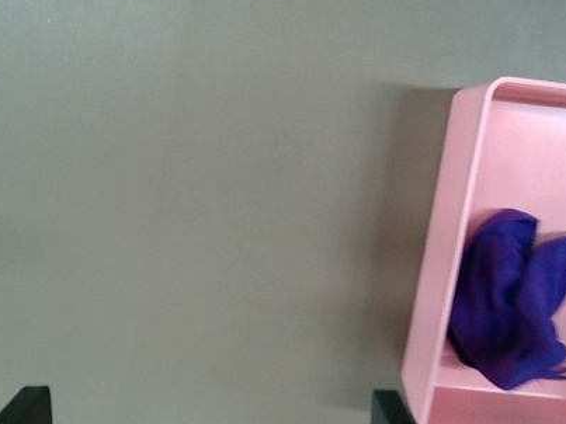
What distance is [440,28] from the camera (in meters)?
0.491

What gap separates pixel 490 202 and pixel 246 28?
0.925 ft

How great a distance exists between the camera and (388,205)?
1.730ft

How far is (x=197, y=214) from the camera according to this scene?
1.712ft

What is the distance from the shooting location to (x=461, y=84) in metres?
0.503

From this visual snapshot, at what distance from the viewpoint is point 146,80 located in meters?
0.492

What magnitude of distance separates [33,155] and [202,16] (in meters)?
0.207

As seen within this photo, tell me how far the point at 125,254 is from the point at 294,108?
8.53 inches

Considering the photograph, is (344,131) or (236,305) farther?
(236,305)

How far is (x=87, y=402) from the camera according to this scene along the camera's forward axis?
0.566 metres

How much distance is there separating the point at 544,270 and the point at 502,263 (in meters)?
0.041

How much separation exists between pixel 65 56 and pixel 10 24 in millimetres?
56

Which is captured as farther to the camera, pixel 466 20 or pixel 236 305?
pixel 236 305

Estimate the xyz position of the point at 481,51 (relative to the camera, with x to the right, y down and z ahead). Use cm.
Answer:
(17.8, -14.5, 49.7)

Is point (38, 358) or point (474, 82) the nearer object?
point (474, 82)

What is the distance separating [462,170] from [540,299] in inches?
5.60

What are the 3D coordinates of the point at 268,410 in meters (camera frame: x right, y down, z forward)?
(-0.015, 0.209, 0.575)

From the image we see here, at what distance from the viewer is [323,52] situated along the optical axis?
1.612 feet

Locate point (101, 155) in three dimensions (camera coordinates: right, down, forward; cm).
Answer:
(-17.2, -5.4, 50.6)

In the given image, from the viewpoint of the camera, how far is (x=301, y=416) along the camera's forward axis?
57.8 centimetres

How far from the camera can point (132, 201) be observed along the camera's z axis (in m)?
0.517
